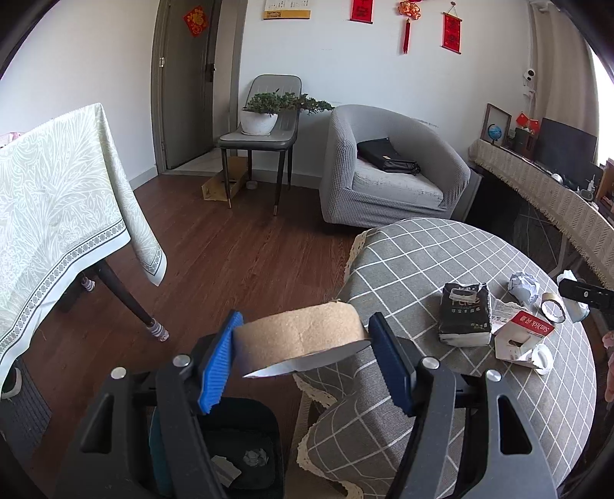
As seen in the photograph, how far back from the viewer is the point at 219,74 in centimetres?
195.1

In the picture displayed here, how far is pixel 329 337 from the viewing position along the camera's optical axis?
0.312 feet

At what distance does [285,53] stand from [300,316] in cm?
172.9

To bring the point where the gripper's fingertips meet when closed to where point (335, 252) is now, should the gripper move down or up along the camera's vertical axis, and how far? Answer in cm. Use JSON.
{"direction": "up", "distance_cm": 4.5}

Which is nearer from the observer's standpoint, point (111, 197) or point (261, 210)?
point (111, 197)

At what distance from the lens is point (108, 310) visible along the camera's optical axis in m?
0.70

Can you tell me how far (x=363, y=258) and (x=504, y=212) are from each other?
1686mm

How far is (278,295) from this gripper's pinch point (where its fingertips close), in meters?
0.78

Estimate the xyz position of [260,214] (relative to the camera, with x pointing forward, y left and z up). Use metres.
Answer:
(1.359, 0.263, 0.234)

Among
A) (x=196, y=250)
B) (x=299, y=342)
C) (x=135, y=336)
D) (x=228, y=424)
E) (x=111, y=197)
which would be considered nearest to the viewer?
(x=299, y=342)

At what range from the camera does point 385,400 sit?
14.4cm

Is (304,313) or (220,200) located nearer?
(304,313)

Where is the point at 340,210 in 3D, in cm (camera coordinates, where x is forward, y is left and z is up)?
(109.3, -16.7, 20.9)

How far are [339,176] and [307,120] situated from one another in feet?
2.34

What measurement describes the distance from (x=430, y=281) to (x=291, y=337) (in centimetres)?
22.2

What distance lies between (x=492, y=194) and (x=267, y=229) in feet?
4.91

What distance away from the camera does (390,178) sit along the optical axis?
102.7cm

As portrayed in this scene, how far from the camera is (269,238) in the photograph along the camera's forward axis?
1178 mm

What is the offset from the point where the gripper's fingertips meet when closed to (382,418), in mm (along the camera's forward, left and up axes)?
(2, -55, -82)

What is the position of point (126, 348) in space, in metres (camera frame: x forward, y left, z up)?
(0.607, 0.630, -0.333)

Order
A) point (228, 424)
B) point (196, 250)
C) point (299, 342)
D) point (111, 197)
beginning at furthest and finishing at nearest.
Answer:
point (196, 250) → point (228, 424) → point (111, 197) → point (299, 342)

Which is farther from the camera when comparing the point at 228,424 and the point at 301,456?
the point at 228,424

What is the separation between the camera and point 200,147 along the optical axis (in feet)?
7.55

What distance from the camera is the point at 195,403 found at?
0.06 meters

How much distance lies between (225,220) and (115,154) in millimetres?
979

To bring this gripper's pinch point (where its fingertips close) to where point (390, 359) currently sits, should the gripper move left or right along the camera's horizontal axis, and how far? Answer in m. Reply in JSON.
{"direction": "right", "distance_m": 0.034}

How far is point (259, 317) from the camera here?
81.1cm
